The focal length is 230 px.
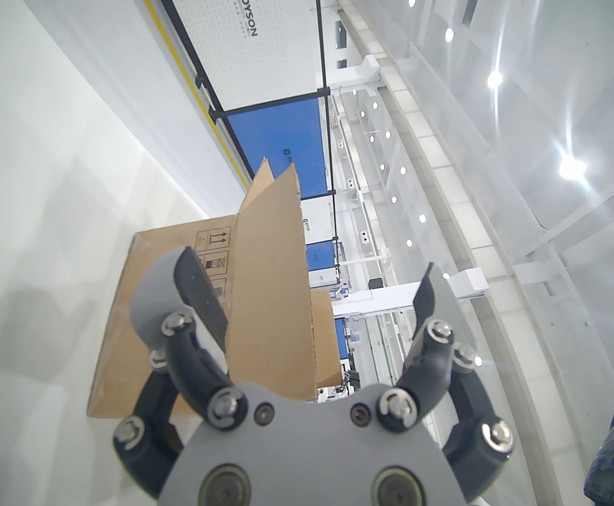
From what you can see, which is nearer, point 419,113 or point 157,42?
point 157,42

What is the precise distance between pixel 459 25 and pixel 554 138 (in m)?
2.98

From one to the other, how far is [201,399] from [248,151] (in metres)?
2.88

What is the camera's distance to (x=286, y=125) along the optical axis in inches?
92.80

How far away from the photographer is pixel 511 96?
3553 millimetres

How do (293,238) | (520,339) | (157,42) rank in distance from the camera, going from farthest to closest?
(520,339)
(157,42)
(293,238)

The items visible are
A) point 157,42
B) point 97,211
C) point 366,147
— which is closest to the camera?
point 97,211

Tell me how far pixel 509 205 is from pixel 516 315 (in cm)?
202.4

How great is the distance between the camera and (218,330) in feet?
0.33

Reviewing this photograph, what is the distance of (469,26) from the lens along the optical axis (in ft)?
12.60

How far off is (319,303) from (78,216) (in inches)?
19.28

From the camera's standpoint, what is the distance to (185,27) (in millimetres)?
1585

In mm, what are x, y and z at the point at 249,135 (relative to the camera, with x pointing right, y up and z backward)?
(-677, 1258, -2422)

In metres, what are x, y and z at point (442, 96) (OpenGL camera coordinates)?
(2.893, 3.524, -4.953)

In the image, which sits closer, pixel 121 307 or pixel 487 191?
pixel 121 307

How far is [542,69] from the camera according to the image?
2.91 m

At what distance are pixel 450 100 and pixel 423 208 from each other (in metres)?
2.41

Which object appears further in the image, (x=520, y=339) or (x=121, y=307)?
(x=520, y=339)

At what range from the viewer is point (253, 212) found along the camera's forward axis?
0.948 ft

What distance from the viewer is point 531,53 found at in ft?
9.77

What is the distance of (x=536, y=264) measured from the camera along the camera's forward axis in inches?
150.23

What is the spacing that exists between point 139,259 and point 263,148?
8.413 ft

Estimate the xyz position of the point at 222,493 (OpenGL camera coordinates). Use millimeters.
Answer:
(-20, -52, -46)
